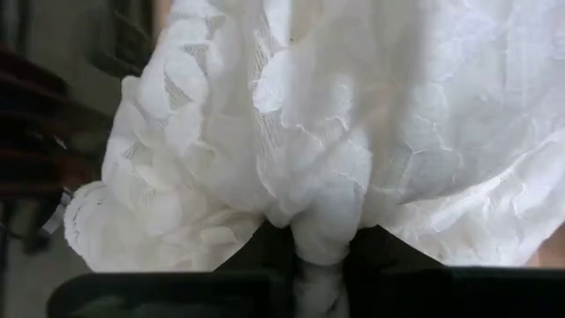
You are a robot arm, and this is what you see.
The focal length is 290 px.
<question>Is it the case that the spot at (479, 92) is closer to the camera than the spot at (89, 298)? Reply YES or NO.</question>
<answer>NO</answer>
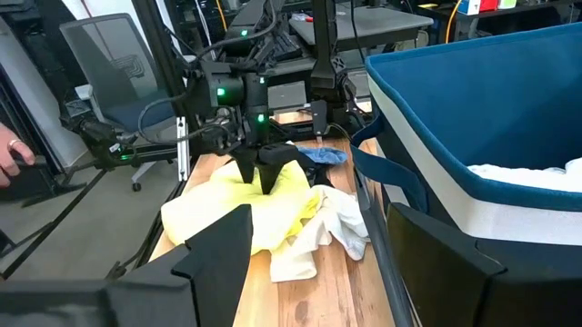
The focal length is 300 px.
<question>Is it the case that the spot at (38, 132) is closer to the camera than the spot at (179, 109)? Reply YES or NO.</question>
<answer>NO</answer>
